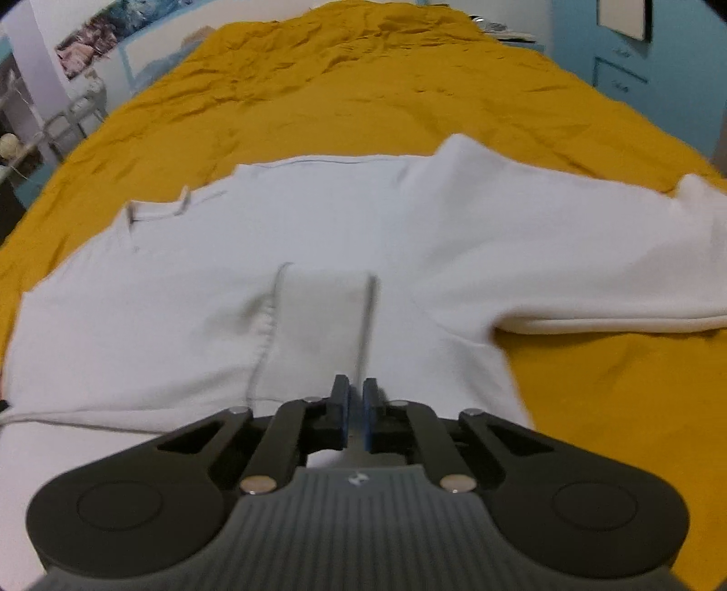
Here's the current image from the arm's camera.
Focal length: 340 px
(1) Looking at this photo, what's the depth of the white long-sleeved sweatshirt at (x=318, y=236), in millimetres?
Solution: 245 mm
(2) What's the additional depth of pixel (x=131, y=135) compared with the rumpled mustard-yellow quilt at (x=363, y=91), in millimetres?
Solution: 300 mm
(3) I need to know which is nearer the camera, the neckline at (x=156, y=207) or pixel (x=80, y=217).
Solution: the neckline at (x=156, y=207)
